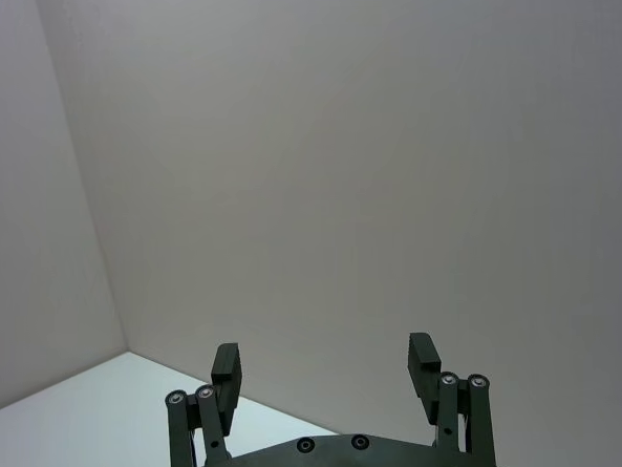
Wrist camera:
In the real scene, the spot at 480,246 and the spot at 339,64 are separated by 18.2 cm, point to point.
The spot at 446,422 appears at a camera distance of 12.8 cm.
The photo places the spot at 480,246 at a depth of 29.7 cm.
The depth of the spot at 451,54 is 27.6 cm.
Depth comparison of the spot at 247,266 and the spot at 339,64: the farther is the spot at 247,266.
